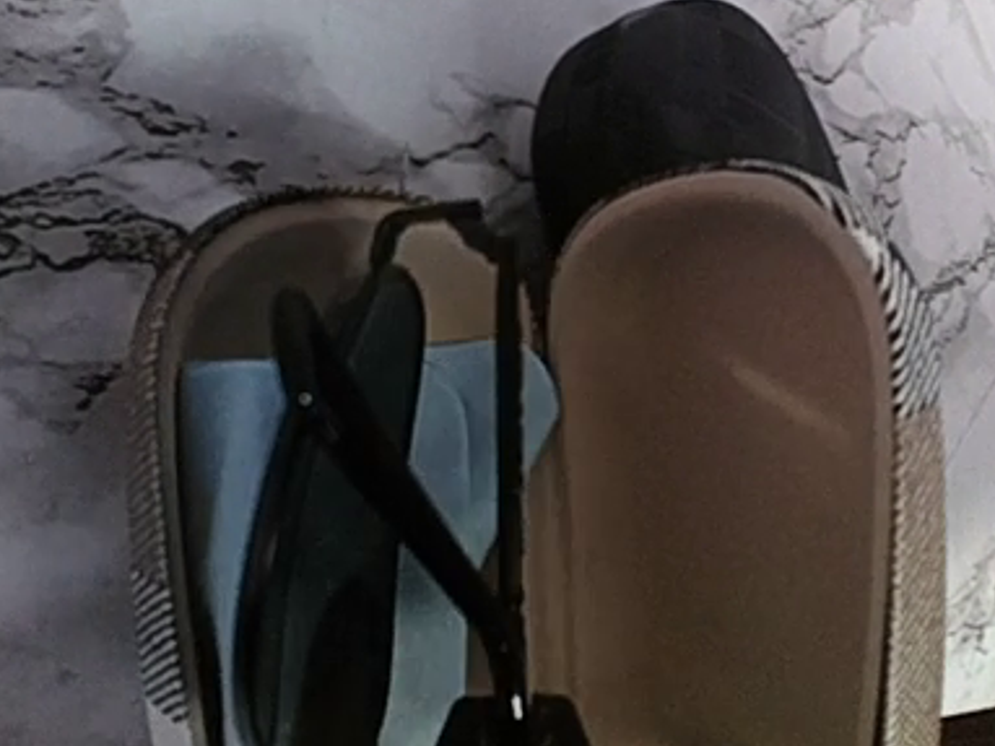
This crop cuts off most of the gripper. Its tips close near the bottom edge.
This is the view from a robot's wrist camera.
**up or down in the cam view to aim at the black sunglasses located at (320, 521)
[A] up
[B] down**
[A] up

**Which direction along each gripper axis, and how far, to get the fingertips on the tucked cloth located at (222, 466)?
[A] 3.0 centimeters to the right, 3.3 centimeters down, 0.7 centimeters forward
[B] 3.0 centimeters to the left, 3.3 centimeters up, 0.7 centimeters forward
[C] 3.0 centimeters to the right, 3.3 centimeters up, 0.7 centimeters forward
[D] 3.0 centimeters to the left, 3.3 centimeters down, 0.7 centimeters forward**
[B] 3.0 centimeters to the left, 3.3 centimeters up, 0.7 centimeters forward

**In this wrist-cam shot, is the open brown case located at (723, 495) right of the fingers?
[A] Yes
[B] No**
[A] Yes

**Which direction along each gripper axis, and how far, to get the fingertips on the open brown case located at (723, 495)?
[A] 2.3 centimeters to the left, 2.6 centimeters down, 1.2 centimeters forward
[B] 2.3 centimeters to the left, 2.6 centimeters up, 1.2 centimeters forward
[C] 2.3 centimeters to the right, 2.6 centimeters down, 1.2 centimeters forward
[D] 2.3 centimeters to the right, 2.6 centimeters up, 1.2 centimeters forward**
[D] 2.3 centimeters to the right, 2.6 centimeters up, 1.2 centimeters forward

